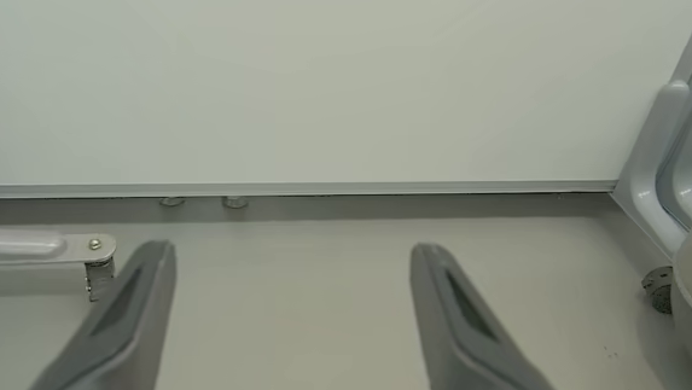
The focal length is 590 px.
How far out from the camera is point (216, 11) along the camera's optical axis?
0.655 meters

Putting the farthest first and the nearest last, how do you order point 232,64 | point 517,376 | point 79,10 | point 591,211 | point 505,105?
point 591,211 > point 505,105 > point 232,64 > point 79,10 > point 517,376

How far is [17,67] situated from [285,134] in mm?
329

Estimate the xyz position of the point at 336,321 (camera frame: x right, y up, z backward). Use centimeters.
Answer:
(-1.2, -15.7, -72.5)

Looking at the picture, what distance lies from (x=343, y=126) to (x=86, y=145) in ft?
1.082

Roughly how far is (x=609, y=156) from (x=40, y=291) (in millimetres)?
803

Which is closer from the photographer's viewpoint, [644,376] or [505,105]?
[644,376]

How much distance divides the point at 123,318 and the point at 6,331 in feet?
2.225

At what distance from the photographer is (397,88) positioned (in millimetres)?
760

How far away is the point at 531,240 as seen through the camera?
2.967 feet

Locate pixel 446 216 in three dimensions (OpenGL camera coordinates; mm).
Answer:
(153, -33, -929)

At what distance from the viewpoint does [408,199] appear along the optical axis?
0.950 m

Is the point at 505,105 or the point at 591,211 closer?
the point at 505,105

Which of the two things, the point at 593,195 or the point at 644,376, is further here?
the point at 593,195

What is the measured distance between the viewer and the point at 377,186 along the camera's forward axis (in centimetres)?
84.1

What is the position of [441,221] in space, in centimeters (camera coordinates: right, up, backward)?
(14.4, -4.0, -91.7)

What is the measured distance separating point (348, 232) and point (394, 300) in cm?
14.2

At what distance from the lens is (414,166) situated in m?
0.834

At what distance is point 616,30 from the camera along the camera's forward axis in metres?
0.777

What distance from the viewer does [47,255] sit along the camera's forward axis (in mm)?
644

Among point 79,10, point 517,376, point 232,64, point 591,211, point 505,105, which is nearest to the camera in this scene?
point 517,376

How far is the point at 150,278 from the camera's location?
0.294ft

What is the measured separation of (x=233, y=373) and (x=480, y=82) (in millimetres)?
473
